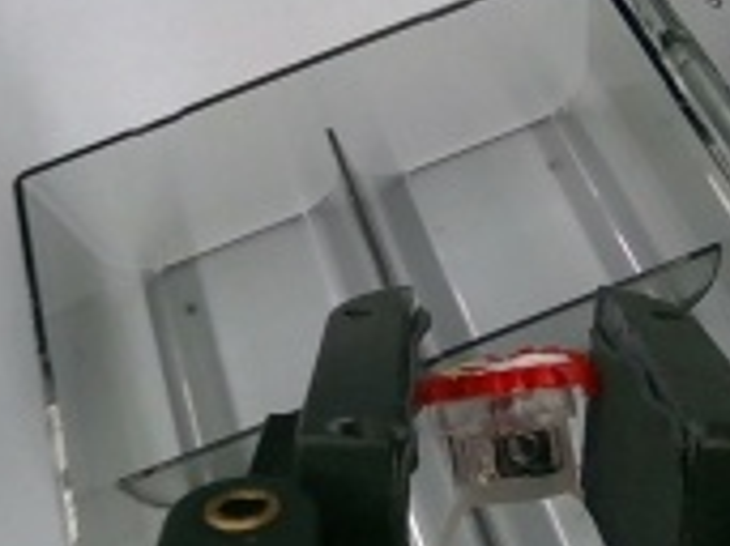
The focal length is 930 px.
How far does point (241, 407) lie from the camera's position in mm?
200

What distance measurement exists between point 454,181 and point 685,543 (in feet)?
0.49

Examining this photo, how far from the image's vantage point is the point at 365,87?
19.5cm

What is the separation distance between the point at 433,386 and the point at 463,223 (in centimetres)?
12.4

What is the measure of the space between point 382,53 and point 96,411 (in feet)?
0.30

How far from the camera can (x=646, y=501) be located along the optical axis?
0.259 feet

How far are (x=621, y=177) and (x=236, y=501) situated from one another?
15.5 cm

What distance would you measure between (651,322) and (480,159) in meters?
0.13

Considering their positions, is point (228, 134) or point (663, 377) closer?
point (663, 377)

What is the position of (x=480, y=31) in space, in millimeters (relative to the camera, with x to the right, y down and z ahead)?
(24, -50, 192)

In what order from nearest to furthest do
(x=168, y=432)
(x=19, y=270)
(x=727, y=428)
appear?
(x=727, y=428)
(x=168, y=432)
(x=19, y=270)

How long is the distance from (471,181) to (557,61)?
0.03 metres

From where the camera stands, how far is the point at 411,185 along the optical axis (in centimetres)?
21.8

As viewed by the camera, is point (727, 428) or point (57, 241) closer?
point (727, 428)

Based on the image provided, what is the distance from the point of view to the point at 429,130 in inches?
8.32

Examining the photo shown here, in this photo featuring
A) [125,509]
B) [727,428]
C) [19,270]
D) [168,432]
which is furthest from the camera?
[19,270]

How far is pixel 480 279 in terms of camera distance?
0.20 meters

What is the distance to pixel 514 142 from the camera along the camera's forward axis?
0.22 meters

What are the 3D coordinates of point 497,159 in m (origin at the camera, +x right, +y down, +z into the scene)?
(0.031, -0.026, 0.216)

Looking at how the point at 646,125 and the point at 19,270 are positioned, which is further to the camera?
the point at 19,270

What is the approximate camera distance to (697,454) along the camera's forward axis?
0.07 meters

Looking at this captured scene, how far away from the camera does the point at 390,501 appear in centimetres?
7.3

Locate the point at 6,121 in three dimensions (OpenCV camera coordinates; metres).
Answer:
(-0.098, -0.042, 0.260)
